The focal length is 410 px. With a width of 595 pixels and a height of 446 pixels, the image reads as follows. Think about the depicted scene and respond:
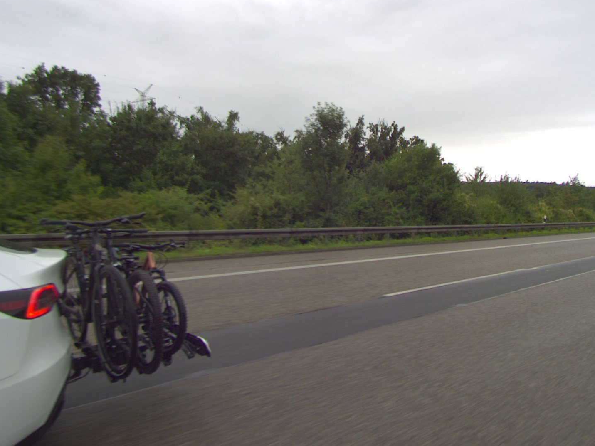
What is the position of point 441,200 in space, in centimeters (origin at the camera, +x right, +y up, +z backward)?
(920, 141, -2597)

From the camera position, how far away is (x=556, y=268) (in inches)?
436

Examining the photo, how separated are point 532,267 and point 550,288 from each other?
11.8 ft

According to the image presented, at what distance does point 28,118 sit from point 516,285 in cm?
3396

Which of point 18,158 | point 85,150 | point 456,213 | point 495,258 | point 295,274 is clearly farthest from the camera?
point 85,150

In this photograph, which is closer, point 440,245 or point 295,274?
point 295,274

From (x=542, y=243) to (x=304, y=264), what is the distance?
14.4 meters

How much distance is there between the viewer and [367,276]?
9.50m

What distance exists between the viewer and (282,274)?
32.4ft

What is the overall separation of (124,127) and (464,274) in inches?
1526

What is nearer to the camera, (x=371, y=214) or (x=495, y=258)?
(x=495, y=258)

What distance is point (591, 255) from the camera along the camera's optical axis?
1435 cm

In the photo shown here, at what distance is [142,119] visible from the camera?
138 feet

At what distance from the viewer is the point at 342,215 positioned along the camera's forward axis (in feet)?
76.4

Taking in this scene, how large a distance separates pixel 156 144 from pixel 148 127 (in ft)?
6.03

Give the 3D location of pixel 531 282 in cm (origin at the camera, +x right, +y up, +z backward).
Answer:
(504, -124, -874)

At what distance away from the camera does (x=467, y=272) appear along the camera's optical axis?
33.5ft

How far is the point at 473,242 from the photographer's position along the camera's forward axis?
67.4 feet

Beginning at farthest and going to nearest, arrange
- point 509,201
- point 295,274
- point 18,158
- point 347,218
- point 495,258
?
point 509,201 → point 347,218 → point 18,158 → point 495,258 → point 295,274

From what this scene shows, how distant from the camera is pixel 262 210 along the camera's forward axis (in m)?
19.5

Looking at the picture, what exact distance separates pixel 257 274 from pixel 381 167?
20.6 metres

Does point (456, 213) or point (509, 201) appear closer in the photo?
point (456, 213)

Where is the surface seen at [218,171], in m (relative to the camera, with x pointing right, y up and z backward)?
(-8.96, 5.68, -47.01)
